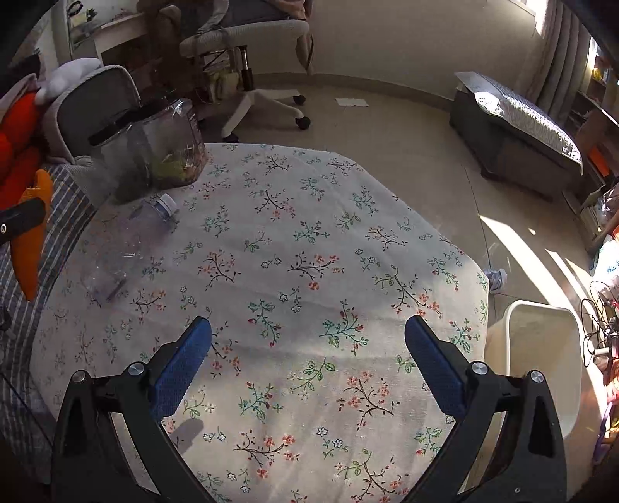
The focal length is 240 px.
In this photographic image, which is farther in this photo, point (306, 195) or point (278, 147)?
point (278, 147)

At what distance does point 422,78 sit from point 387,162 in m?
0.963

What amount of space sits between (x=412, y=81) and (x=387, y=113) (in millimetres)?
458

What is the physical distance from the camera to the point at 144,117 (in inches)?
9.63

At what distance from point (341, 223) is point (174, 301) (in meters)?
0.230

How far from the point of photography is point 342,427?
168 millimetres

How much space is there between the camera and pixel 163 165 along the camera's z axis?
1.089ft

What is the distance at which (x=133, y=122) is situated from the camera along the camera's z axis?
9.99 inches

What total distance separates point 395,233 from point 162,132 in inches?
14.97

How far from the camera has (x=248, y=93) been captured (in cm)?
88.8

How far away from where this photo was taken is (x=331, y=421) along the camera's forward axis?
0.173 metres

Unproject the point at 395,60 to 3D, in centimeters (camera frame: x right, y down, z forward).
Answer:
(54.8, -122.8, 107.3)

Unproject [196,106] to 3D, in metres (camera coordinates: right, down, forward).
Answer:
(-0.740, -0.959, 1.219)

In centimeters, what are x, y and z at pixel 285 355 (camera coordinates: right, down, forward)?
(-2.3, 9.6, 21.0)

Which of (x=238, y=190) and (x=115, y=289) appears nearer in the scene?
(x=115, y=289)

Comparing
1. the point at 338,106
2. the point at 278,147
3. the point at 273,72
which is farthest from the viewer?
the point at 273,72

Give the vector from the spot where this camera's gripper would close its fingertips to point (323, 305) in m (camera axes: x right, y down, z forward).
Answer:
(0.013, 0.016, 0.108)

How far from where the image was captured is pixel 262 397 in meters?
0.189

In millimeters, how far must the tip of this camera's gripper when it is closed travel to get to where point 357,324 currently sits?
111

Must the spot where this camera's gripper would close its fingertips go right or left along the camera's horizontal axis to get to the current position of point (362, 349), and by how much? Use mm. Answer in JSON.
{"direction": "right", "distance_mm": 48}

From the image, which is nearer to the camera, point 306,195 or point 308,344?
point 308,344

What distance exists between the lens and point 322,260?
0.270 meters

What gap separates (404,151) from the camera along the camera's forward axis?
861mm

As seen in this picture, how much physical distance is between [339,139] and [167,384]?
0.999 metres

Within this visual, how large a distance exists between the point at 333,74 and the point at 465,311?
1646 millimetres

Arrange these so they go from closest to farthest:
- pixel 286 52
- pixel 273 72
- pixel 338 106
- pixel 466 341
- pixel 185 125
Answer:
pixel 466 341, pixel 185 125, pixel 338 106, pixel 286 52, pixel 273 72

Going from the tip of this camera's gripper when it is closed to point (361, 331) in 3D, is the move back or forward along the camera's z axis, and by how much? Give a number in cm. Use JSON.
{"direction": "forward", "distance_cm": 9.1}
